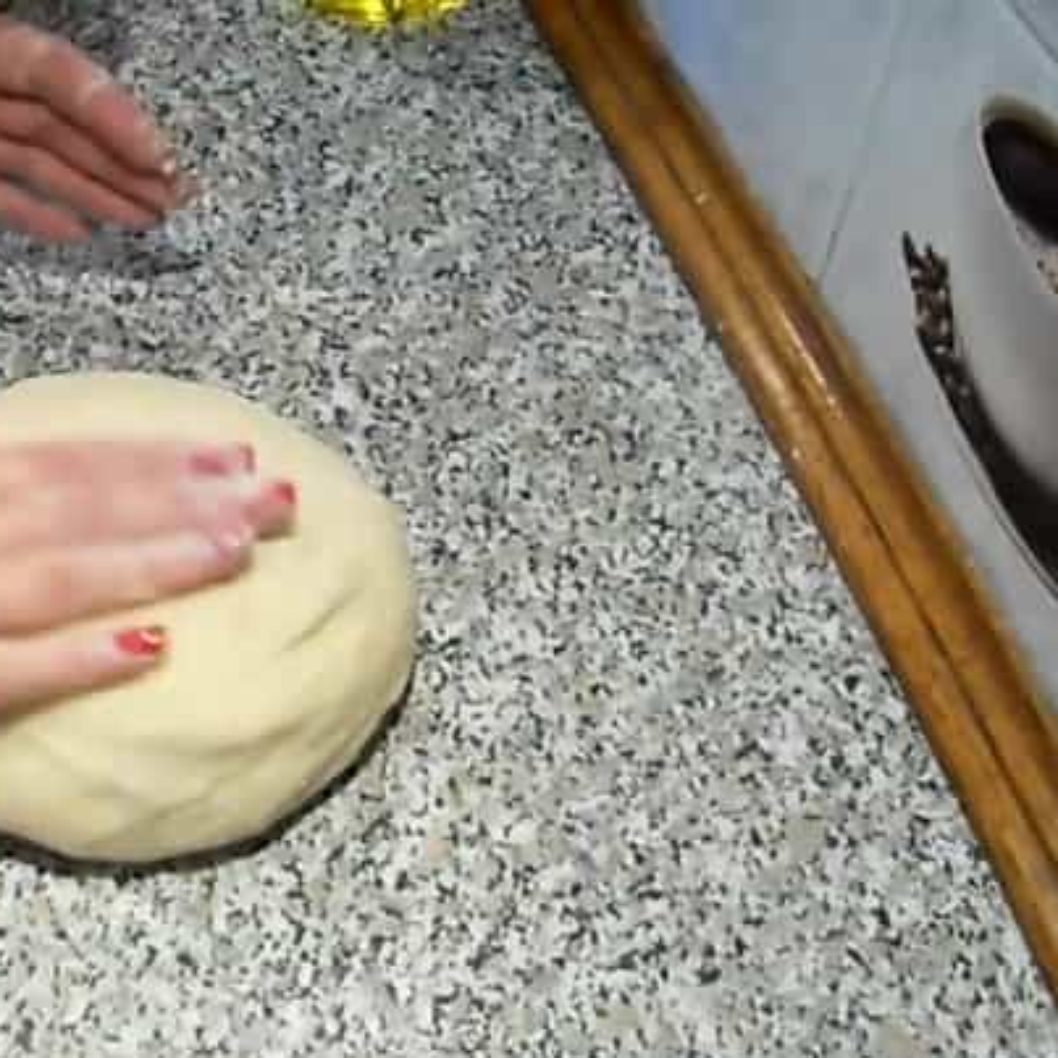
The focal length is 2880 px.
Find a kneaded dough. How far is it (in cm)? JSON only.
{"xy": [219, 668], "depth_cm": 76.1}
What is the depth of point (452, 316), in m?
0.924
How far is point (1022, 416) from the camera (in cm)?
81.2
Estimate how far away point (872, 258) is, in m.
0.879
